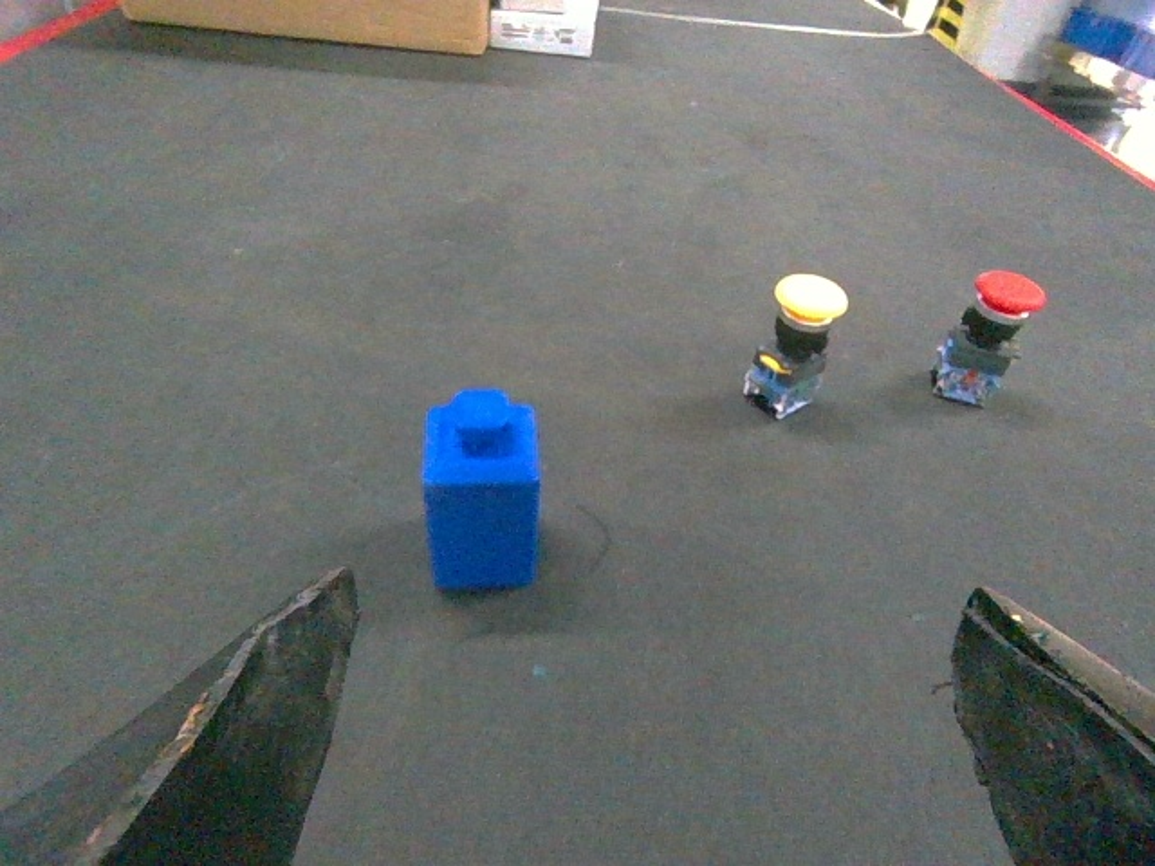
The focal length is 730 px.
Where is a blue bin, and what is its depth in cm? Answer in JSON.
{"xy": [482, 473], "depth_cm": 28.6}
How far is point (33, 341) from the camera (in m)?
0.438
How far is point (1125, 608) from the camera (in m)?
0.357
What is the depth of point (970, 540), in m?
0.381
